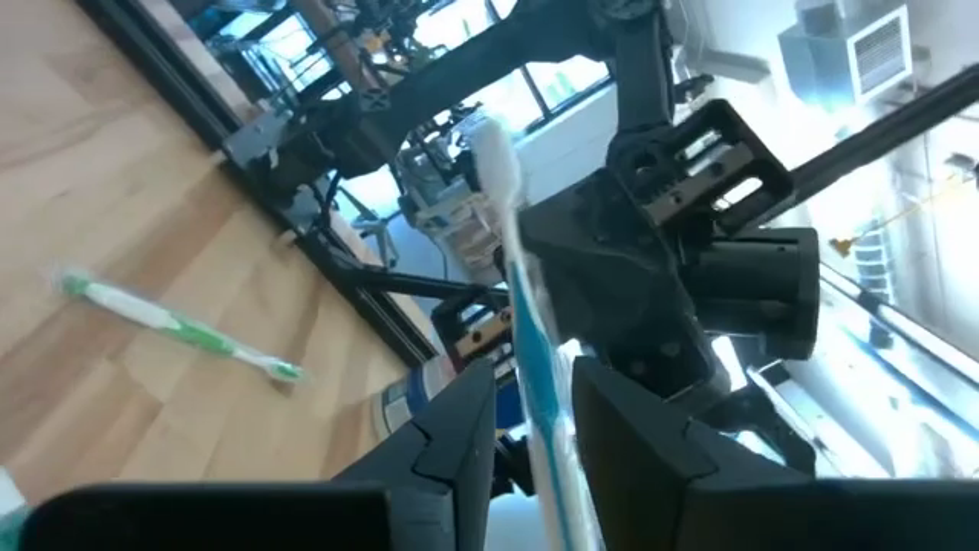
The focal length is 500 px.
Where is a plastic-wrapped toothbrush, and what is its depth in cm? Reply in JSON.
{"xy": [77, 283], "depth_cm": 29.8}
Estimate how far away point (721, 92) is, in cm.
384.0
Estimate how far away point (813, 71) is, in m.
2.758
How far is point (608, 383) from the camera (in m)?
0.089
